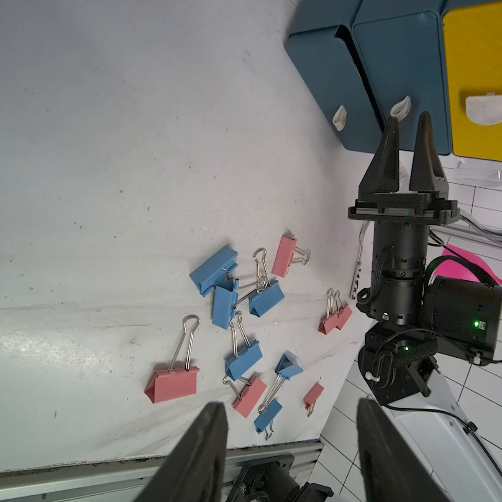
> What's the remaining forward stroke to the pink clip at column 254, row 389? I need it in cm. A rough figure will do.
Roughly 23 centimetres ahead of the tips.
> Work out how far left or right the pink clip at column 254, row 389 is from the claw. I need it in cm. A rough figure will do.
It comes to 4 centimetres left.
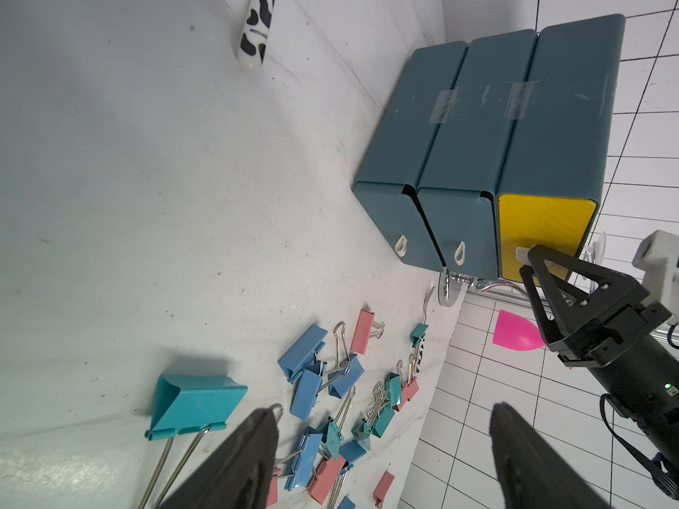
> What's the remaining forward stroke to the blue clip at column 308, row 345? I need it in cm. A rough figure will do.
Roughly 15 centimetres ahead of the tips.
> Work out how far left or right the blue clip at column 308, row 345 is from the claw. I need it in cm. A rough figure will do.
It comes to 7 centimetres left.
